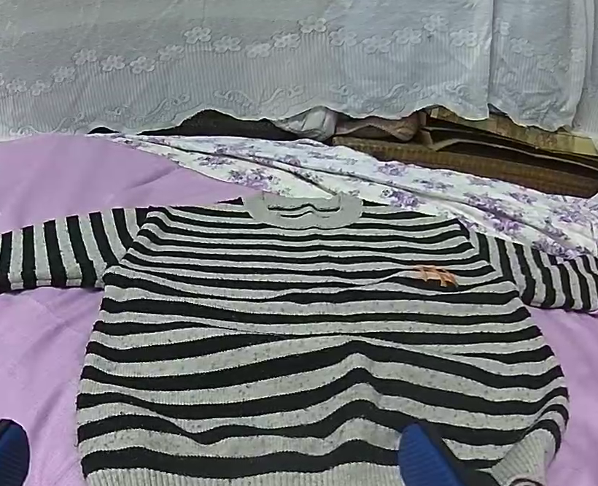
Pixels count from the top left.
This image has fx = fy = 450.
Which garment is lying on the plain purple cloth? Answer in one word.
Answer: Sweater
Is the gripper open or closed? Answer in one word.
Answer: Open
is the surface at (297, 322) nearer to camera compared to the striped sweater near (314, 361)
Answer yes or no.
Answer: no
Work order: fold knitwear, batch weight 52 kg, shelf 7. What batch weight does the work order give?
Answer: 52 kg
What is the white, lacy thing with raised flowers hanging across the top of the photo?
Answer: It looks like a white curtain or cloth with a floral lace pattern.
